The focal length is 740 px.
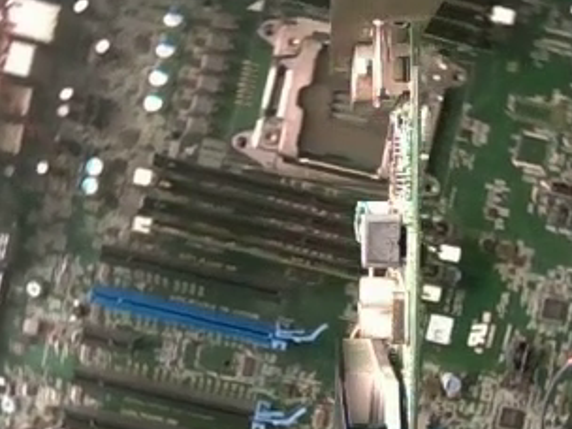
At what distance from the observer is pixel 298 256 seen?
1.180 ft

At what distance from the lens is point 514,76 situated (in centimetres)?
35.9

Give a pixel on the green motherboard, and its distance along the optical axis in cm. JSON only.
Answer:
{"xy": [540, 221], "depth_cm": 35.8}

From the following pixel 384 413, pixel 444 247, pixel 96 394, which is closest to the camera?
pixel 384 413

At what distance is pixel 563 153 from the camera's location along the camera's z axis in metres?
0.36

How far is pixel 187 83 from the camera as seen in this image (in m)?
0.37

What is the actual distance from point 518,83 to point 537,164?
0.04 m

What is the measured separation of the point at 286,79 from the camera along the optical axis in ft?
1.18

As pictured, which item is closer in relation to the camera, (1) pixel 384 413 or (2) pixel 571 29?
(1) pixel 384 413

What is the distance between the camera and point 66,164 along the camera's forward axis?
0.37 m

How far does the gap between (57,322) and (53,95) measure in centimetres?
11.0

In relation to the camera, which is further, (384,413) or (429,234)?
(429,234)

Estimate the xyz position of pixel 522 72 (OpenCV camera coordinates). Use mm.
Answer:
(116, -70, 359)

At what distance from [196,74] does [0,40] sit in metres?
0.09

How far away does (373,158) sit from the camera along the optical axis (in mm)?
359

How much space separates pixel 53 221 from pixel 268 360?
12.5 centimetres

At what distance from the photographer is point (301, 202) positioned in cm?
36.0

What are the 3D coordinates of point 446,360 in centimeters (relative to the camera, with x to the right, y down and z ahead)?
(8.0, 7.2, 35.9)
